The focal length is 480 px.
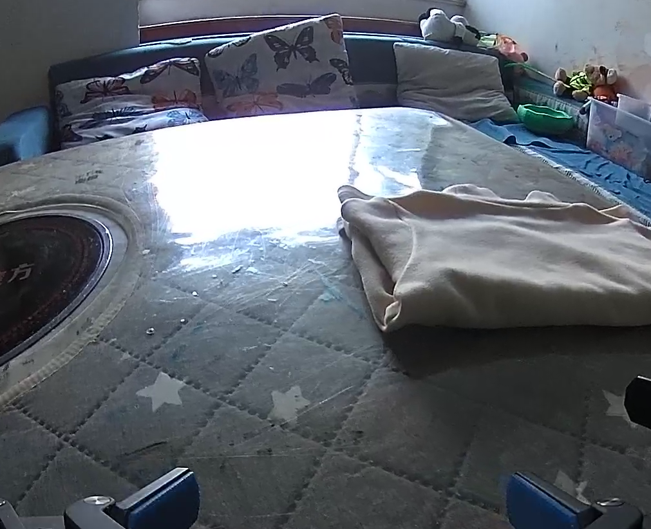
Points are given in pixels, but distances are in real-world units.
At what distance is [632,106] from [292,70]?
147.7cm

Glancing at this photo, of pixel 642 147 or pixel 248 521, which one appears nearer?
pixel 248 521

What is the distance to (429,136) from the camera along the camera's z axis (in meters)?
0.632

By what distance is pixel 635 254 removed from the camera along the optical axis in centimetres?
30.4

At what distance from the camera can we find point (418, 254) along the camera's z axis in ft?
0.874

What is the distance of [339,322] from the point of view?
264 mm

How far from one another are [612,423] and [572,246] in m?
0.132

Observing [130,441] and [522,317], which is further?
[522,317]

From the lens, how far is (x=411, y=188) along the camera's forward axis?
1.505ft

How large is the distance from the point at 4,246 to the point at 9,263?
0.041 m

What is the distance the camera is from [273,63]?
1.959 metres

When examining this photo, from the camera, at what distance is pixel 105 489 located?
0.166 m

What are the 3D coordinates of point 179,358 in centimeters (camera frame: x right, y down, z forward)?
(-7.6, 4.6, 23.5)

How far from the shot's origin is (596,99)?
1.926 meters

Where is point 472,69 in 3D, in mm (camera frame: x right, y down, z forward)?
(725, -1032, 2247)

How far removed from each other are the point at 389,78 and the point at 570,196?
6.466 feet

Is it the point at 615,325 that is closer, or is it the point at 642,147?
the point at 615,325
